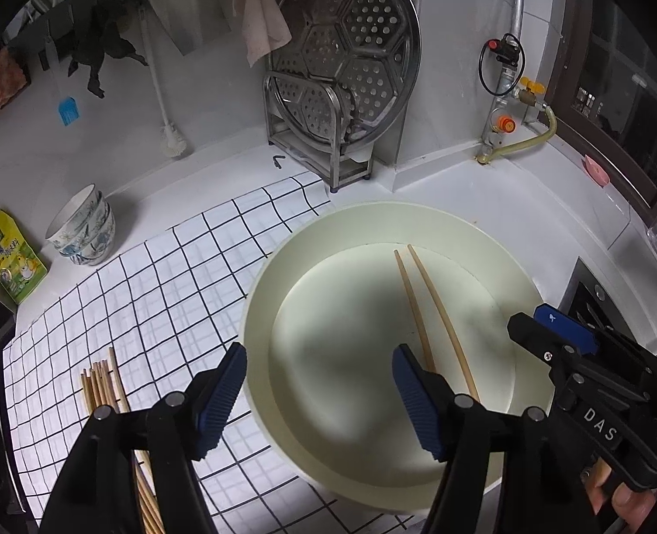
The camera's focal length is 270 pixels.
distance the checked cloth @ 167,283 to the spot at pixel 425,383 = 32.5 cm.
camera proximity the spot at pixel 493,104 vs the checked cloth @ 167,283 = The checked cloth @ 167,283.
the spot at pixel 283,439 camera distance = 15.9 cm.
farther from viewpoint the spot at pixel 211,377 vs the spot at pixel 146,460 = The spot at pixel 146,460.
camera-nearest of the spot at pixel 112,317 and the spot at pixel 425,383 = The spot at pixel 425,383.
